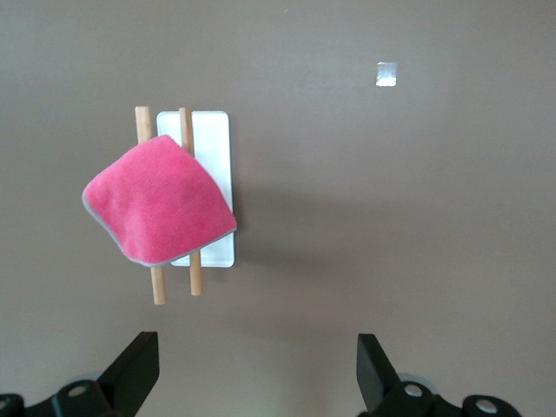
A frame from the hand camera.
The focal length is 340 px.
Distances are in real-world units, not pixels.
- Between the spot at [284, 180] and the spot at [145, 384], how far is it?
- 39.5 cm
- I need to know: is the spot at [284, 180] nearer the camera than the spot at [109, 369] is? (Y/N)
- N
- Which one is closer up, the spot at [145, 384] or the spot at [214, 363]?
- the spot at [145, 384]
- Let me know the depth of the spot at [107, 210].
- 39.8 cm
